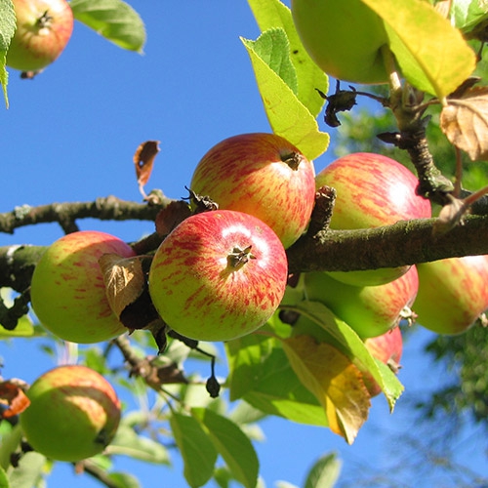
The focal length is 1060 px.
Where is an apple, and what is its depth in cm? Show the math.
Position in the image: (219, 275)
Edge pixels: (156, 308), (280, 242)
Size in the image = √((280 − 156)² + (308 − 242)²) = 140 px
Physical size ≈ 5.9 cm
Depth = focal length × physical size ÷ size in the image = 1060 × 5.9 ÷ 140 = 44.7 cm
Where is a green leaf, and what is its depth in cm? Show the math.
Position in the image: (285, 103)
Edge pixels: (247, 39), (315, 157)
Size in the image = √((315 − 247)² + (157 − 39)²) = 136 px
Physical size ≈ 6.5 cm
Depth = focal length × physical size ÷ size in the image = 1060 × 6.5 ÷ 136 = 50.7 cm
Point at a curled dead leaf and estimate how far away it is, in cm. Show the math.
Position in the image: (331, 383)
Edge pixels: (297, 336), (361, 426)
Size in the image = √((361 − 297)² + (426 − 336)²) = 110 px
Physical size ≈ 6.1 cm
Depth = focal length × physical size ÷ size in the image = 1060 × 6.1 ÷ 110 = 58.8 cm
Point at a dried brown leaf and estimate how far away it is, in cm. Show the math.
Position in the image: (122, 280)
Edge pixels: (116, 254), (119, 317)
Size in the image = √((119 − 116)² + (317 − 254)²) = 63 px
Physical size ≈ 2.8 cm
Depth = focal length × physical size ÷ size in the image = 1060 × 2.8 ÷ 63 = 47.1 cm
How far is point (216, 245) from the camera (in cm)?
44.4
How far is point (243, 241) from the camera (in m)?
0.449
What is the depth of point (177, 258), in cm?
44.4
